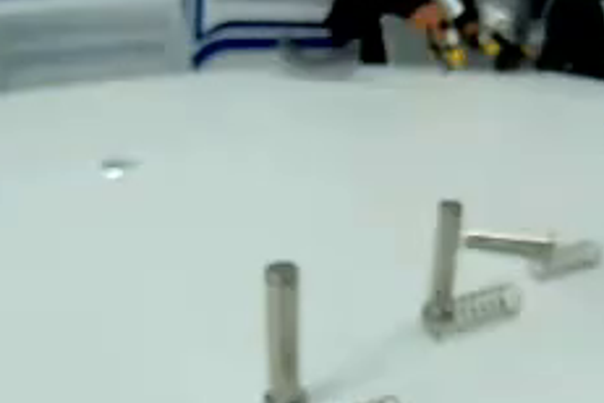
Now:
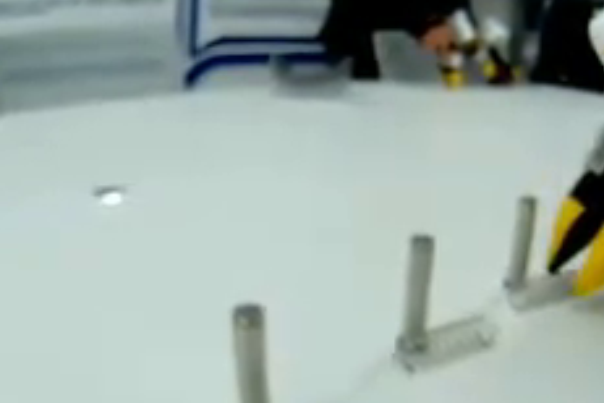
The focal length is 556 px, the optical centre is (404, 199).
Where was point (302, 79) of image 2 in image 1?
[311, 61]
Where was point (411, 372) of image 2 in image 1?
[438, 339]
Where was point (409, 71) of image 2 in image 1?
[416, 56]
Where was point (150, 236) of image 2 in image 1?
[164, 208]
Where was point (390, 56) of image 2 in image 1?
[397, 40]
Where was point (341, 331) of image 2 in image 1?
[363, 299]
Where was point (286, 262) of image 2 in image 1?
[304, 234]
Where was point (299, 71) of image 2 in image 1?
[308, 54]
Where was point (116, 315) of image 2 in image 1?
[132, 284]
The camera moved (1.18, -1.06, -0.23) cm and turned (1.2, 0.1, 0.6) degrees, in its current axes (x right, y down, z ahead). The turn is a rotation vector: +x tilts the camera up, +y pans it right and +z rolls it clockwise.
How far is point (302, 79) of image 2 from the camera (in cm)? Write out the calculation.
Same point in image 1: (311, 61)
Lens distortion: small
Without the rotation = (311, 61) rotated by (-1.2, -0.1, -0.6) degrees = (309, 74)
Parallax in x = 309 − 302 = 7 px, too small to triangulate
Depth by eye ≈ 104.2 cm
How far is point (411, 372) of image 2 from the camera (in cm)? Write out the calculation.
Same point in image 1: (438, 339)
Lens distortion: too large to triangulate
Depth by eye ≈ 24.7 cm
